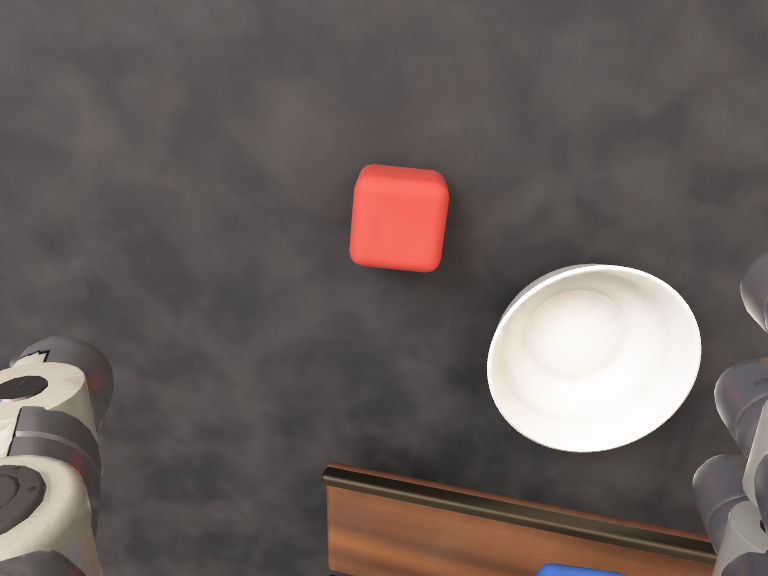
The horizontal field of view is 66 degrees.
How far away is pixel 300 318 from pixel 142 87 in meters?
0.164

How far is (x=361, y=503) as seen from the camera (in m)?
0.384

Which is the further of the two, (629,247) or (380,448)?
(380,448)

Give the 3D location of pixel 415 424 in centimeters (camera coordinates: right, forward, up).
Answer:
(2.2, 40.8, -9.4)

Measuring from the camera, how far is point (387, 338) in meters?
0.385

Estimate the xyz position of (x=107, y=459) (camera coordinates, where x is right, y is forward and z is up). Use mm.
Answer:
(-200, 427, -124)

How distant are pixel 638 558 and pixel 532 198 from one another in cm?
21.8

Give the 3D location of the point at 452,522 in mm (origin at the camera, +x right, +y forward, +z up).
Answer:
(43, 369, -147)

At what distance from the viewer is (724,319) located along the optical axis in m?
0.372

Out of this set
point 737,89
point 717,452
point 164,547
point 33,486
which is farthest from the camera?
point 164,547

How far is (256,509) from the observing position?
43.9cm

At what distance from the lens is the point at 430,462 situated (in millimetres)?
418

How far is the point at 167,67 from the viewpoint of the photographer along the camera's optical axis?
330 millimetres

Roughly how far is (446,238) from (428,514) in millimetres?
174

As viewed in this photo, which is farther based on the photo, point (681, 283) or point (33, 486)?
point (681, 283)

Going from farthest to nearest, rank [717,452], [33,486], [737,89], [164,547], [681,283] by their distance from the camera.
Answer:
[164,547] → [717,452] → [681,283] → [737,89] → [33,486]

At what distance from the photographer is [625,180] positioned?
344 mm

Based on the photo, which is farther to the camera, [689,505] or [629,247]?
[689,505]

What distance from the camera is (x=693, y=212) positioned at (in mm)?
349

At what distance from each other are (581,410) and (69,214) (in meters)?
0.344

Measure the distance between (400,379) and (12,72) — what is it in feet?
0.965

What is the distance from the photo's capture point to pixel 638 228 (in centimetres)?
35.3

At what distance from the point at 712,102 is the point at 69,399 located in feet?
1.130
